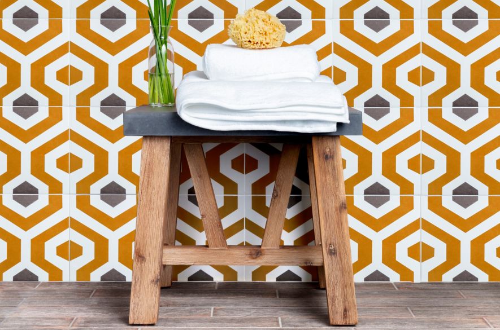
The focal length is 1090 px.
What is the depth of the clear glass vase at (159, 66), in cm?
211.5
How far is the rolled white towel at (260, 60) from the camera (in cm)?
206.3
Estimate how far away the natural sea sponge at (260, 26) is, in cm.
209.2
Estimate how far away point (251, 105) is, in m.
1.939
